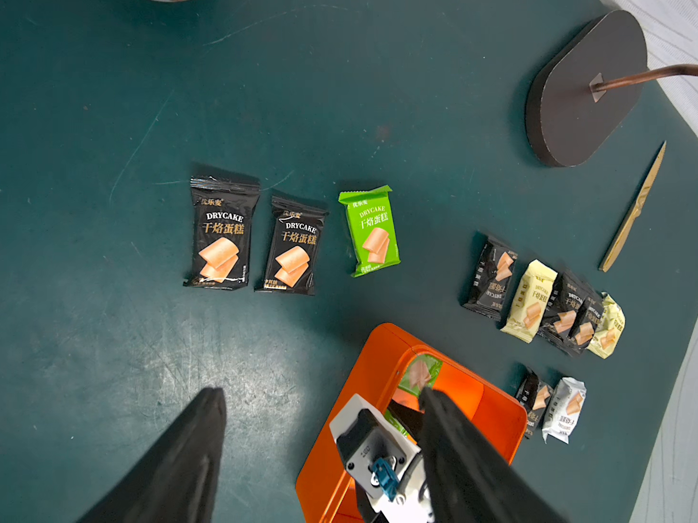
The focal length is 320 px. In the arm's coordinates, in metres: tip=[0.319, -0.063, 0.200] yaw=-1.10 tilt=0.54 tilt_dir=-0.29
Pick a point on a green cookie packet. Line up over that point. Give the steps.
Green cookie packet: pixel (419, 372)
Spot straight below the gripper: (241, 278)
Offset right in the picture ≈ 0.173 m
Offset up in the picture ≈ -0.107 m
Picture right, in the arm's axes = (cos(yaw), sin(yaw)) = (cos(-1.10), sin(-1.10)) = (0.454, -0.891)
Picture up, in the arm's axes = (-sin(yaw), cos(yaw)) = (0.891, 0.454)
Move = offset right * picture right + offset up * picture up = 0.173 * (0.454, -0.891) + (-0.107) * (0.891, 0.454) = (-0.017, -0.203) m
Goal = tip + move = (0.319, -0.063) + (-0.017, -0.203) = (0.302, -0.266) m
Distance to move = sqrt((-0.017)^2 + (-0.203)^2) = 0.204 m
Lined up to begin with (within 0.02 m)? 0.204 >= 0.02, so no
